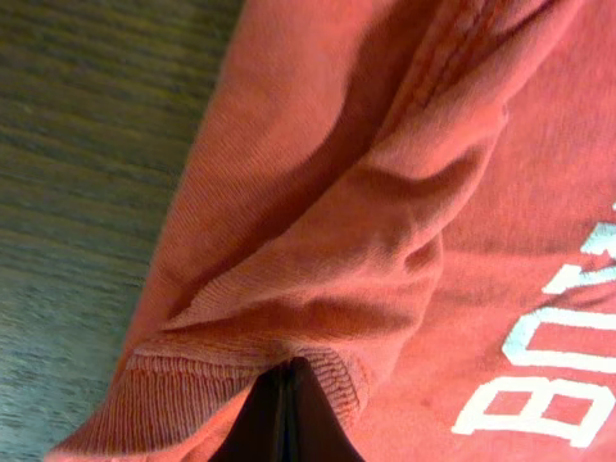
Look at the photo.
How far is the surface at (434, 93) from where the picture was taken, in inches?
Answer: 3.7 inches
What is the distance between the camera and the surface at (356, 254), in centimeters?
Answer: 9.4 centimeters
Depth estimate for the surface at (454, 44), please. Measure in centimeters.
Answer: 9.3 centimeters
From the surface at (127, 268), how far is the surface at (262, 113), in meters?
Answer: 0.049 meters
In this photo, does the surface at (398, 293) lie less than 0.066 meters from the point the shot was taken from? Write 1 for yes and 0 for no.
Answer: 0
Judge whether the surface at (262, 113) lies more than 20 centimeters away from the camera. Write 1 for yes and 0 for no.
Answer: 0
